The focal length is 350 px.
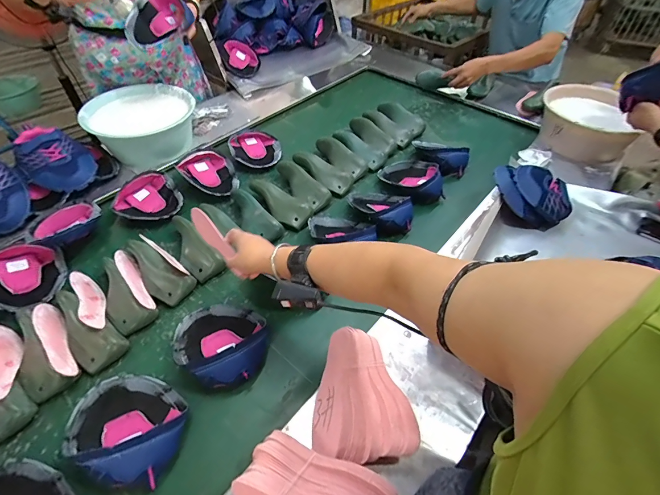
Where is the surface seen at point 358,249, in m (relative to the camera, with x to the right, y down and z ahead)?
(0.037, 0.002, 0.449)

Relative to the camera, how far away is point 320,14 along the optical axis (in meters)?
1.626

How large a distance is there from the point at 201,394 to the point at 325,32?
68.93 inches

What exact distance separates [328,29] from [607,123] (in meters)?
1.316

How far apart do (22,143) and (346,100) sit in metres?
1.083

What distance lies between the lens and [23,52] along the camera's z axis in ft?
6.338

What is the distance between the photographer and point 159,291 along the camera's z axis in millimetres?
741

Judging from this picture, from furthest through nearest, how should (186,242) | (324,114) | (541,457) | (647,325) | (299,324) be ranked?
(324,114) → (186,242) → (299,324) → (541,457) → (647,325)

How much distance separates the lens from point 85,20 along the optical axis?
3.355ft

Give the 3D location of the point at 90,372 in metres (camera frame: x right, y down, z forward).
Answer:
(-0.440, 0.230, 0.639)

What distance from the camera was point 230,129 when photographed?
122.8cm

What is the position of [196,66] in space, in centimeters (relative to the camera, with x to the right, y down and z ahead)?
(-51.8, -70.2, 134.4)

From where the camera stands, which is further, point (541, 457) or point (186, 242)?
point (186, 242)

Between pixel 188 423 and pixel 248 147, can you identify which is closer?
pixel 188 423

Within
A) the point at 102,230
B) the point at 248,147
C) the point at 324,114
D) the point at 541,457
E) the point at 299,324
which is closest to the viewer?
the point at 541,457

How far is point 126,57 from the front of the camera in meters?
1.106

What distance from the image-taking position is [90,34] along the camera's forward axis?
42.31 inches

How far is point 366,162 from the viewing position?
1071 millimetres

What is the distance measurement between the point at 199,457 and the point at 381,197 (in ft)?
2.389

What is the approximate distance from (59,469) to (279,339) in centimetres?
38.6

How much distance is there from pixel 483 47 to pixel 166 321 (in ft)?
7.438

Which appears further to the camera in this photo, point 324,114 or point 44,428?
point 324,114

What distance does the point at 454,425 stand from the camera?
0.566m
